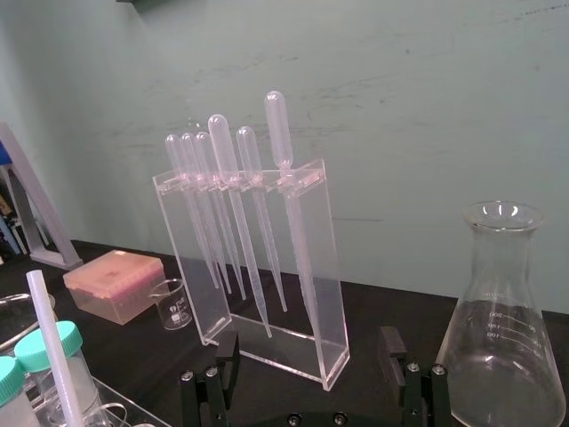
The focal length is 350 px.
Input: I need the width of the pink box located at (111, 286). A rough figure will do.
Output: 135 mm
Input: Find the distance between the pipette stand located at (323, 356) and the camera. A rough figure will do.
Output: 282 mm
Input: Tell me the distance between the camera and the pink box located at (111, 286). A rough figure will do.
Output: 432 mm
